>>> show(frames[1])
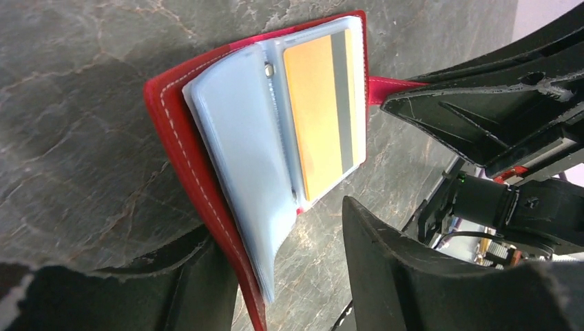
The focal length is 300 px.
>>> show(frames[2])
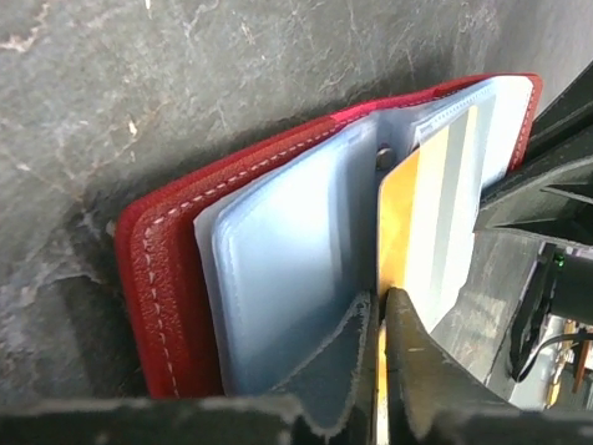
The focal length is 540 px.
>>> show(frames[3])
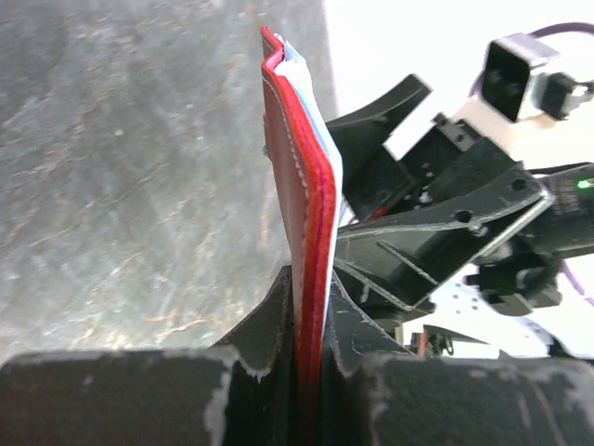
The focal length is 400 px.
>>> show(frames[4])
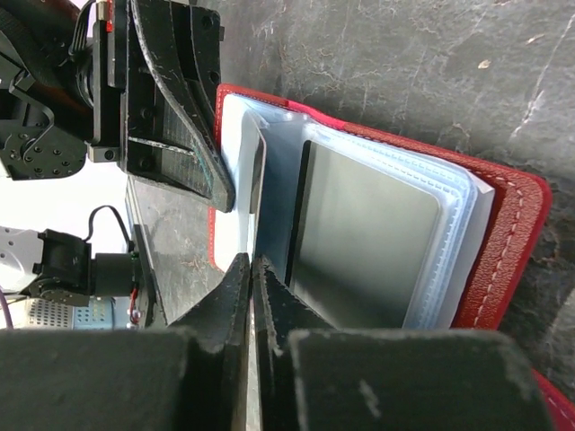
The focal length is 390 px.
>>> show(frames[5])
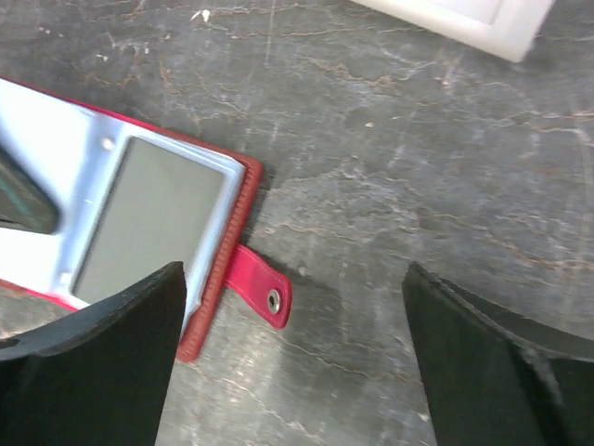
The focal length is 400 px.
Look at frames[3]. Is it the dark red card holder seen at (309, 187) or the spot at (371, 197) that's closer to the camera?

The dark red card holder seen at (309, 187)

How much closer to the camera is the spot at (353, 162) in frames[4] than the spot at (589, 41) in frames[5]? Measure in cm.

4.5 centimetres

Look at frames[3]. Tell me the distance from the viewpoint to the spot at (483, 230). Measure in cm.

21.5 centimetres

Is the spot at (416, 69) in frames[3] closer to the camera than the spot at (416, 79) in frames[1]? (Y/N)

N

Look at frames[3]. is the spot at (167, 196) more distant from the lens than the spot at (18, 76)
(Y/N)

Y

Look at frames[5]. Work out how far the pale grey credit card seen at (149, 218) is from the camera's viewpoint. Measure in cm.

19.4 centimetres

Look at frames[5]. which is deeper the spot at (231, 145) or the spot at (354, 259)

The spot at (231, 145)

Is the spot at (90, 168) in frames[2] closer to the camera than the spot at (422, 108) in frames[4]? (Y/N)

Y

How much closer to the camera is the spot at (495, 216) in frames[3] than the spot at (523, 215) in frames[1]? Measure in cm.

13.8 centimetres

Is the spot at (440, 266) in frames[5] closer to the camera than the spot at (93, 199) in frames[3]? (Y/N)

Y

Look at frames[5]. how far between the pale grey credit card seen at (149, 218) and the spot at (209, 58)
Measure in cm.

9.8 centimetres

